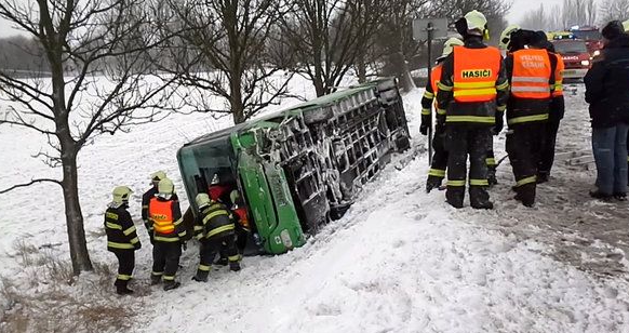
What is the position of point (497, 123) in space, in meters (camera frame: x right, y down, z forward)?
(1.95, -0.45, 5.24)

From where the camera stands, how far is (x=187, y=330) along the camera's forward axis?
4.88 metres

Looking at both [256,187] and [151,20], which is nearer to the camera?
[151,20]

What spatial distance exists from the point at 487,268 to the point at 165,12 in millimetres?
3028

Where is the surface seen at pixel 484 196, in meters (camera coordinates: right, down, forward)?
(1.72, 0.30, 4.97)

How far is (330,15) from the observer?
32.2 feet

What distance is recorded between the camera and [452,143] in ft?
16.2

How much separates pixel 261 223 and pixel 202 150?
1.38 m

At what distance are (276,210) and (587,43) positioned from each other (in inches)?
657

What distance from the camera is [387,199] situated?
244 inches

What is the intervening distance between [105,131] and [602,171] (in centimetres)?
573

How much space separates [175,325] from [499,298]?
10.5ft

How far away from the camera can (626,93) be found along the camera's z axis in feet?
15.4

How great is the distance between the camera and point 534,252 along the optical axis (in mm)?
4076

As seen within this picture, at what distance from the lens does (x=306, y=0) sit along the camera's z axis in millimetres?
8709

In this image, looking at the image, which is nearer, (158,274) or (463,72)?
(463,72)

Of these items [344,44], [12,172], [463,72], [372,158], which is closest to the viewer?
[12,172]

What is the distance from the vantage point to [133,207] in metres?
10.5

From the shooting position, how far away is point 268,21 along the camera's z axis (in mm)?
6503

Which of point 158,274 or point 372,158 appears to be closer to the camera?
point 158,274

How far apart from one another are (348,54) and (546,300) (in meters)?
7.34

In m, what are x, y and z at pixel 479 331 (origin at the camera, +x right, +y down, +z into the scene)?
(1.11, 1.11, 3.32)

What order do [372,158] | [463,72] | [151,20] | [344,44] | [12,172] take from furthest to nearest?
[344,44] > [372,158] > [463,72] > [151,20] > [12,172]
